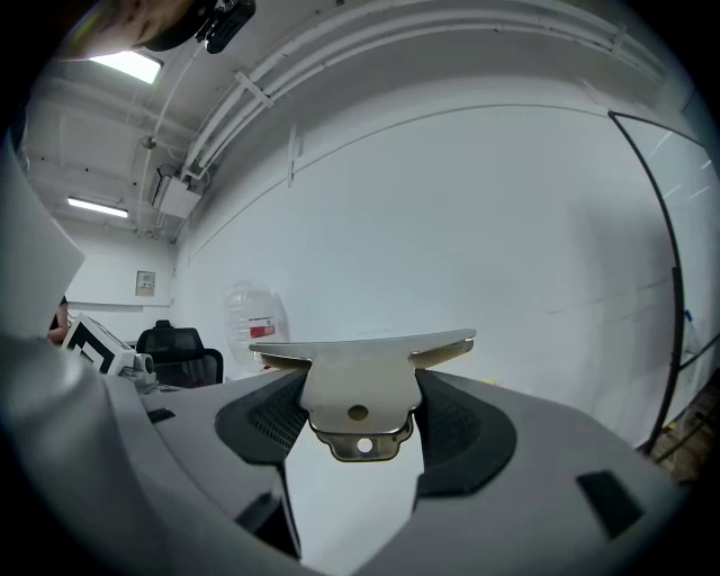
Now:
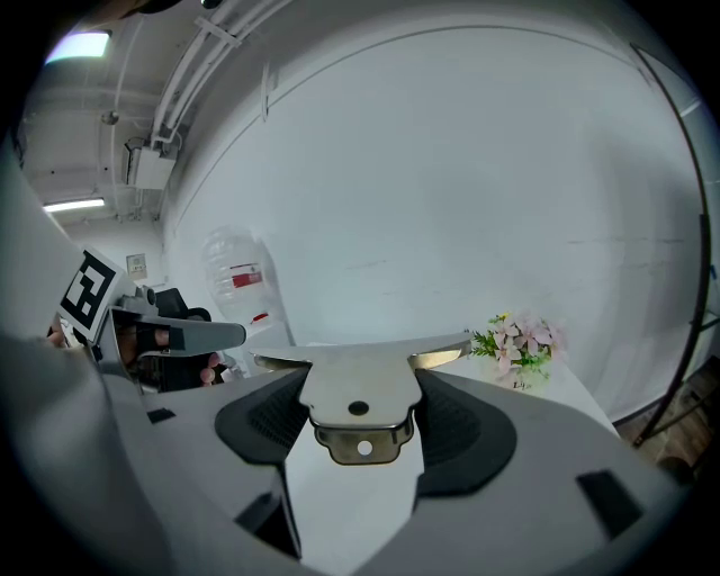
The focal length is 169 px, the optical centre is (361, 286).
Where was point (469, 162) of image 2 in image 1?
[461, 249]
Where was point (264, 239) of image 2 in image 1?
[281, 294]
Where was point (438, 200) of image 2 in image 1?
[433, 282]
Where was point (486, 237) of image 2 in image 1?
[473, 314]
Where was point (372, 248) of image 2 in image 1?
[377, 318]
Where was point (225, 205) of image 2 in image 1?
[245, 254]
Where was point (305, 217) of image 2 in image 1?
[320, 283]
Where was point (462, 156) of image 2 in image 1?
[456, 244]
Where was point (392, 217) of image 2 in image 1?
[395, 294]
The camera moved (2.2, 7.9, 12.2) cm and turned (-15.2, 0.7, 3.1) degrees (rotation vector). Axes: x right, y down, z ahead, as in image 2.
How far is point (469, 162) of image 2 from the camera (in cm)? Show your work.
Same point in image 1: (461, 249)
Lens distortion: too large to triangulate
Depth ~ 41.6 cm
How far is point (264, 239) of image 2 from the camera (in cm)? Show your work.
Same point in image 1: (281, 294)
Lens distortion: too large to triangulate
Depth ~ 84.3 cm
